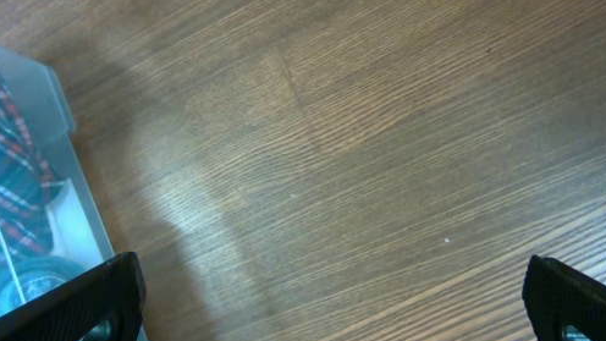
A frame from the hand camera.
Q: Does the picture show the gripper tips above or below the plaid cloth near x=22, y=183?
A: below
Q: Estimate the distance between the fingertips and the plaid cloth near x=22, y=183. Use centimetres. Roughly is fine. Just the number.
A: 29
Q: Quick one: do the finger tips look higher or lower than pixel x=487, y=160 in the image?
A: lower
